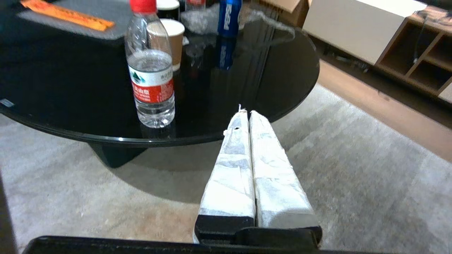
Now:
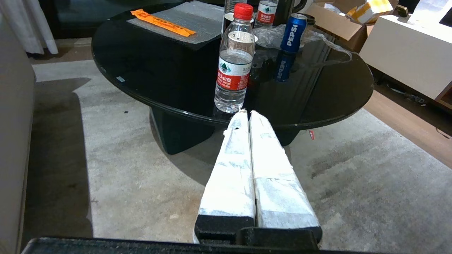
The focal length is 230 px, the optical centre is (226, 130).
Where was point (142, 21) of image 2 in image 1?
[40, 15]
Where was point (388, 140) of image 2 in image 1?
[339, 111]
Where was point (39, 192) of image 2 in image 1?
out of view
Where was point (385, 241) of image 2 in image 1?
[346, 214]
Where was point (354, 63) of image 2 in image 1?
[298, 40]
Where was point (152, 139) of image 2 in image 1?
[91, 153]
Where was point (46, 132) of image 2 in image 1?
out of view
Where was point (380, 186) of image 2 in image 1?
[336, 159]
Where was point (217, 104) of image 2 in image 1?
[142, 120]
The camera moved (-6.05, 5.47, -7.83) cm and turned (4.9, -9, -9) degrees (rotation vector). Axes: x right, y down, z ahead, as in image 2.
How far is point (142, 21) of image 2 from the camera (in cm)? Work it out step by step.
Match in image 1: (40, 15)
Lens distortion: small
With the camera's turn undone = (40, 15) rotated by (-4.9, 9, 9) degrees = (114, 27)
Parallax in x = 114 - 142 = -28 px
Pixels from centre = 114 - 226 = -112 px
Depth = (focal length * move right - pixels from centre * move ahead) / parallax = (230 * (-6.05) - (-112) * (-7.83)) / (-28) = (-1391.5 - 876.96) / (-28) = -2268.46 / (-28) = 81.0 cm
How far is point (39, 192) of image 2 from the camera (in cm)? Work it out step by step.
Match in image 1: out of view, so can't triangulate
Depth: about 75.4 cm
